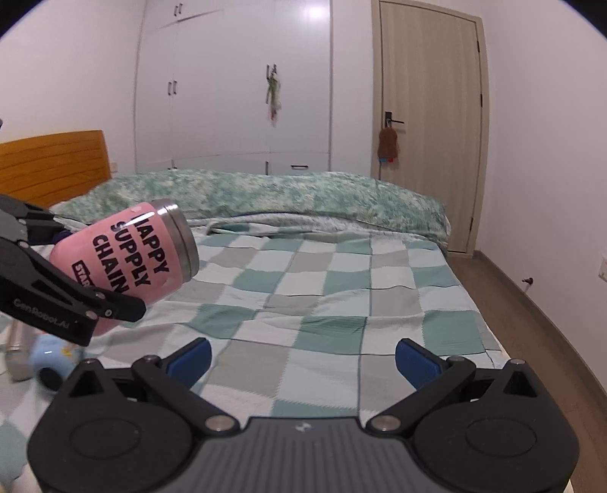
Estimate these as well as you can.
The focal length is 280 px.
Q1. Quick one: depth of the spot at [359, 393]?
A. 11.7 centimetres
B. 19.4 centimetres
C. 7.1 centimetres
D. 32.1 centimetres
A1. D

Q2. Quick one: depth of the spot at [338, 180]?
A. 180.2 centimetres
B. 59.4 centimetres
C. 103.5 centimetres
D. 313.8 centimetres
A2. C

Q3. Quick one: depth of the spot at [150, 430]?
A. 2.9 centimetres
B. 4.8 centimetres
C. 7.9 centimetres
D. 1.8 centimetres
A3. B

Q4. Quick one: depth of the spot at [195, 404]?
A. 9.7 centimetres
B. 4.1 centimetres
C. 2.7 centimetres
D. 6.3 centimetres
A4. D

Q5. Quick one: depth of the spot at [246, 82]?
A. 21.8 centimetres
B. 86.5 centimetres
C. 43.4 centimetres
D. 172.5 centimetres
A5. D

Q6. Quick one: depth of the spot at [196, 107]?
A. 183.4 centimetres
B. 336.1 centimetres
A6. A

